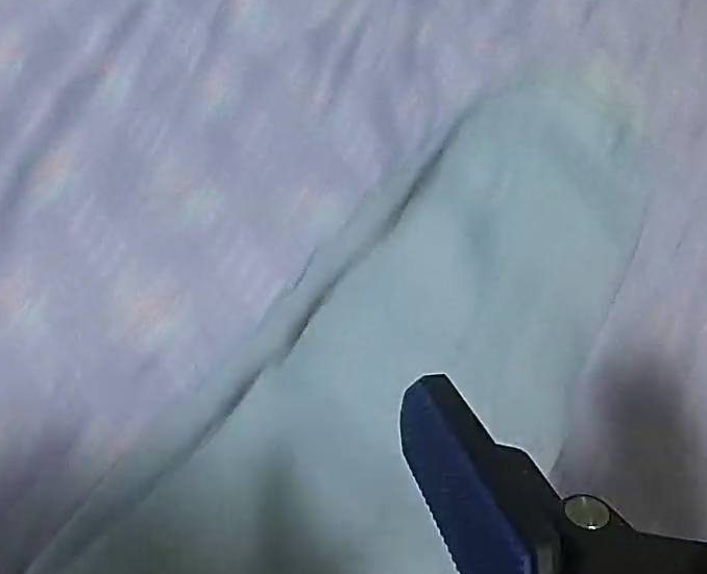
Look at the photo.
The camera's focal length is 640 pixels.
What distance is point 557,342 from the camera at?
Around 12.7 inches.
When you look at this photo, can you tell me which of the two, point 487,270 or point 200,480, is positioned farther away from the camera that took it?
Point 487,270.
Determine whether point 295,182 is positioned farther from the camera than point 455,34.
No.
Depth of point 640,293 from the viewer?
Around 15.5 inches.
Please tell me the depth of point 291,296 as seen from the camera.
Around 11.8 inches.
